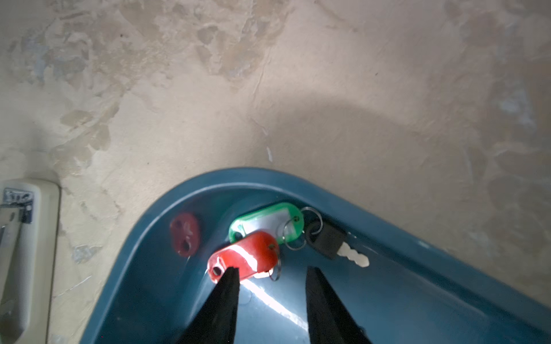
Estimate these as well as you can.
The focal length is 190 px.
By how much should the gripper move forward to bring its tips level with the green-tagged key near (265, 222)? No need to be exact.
Approx. 3 cm
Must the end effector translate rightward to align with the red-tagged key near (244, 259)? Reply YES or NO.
NO
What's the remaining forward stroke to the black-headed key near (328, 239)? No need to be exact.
Approx. 2 cm
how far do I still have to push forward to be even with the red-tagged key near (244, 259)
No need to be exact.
Approx. 2 cm
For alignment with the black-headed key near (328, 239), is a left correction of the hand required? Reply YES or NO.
NO
